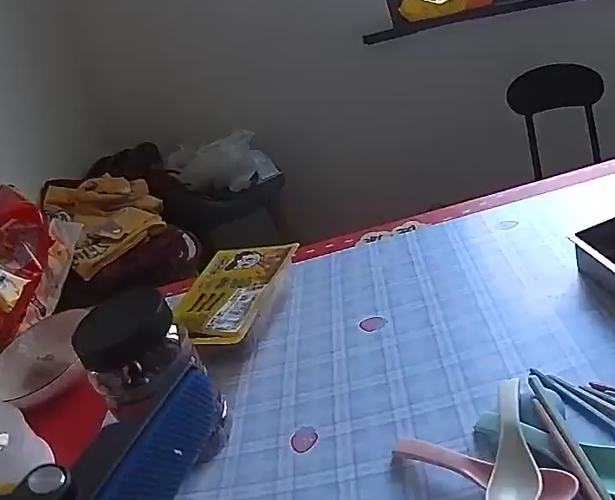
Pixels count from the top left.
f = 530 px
Measured from the camera, the spot at 195,32 is 4.3 feet away.
Measured from the camera, the spot at 139,3 is 4.2 feet away.
When the spot at 510,214 and the spot at 190,166 are compared by distance to the camera, the closer is the spot at 510,214.
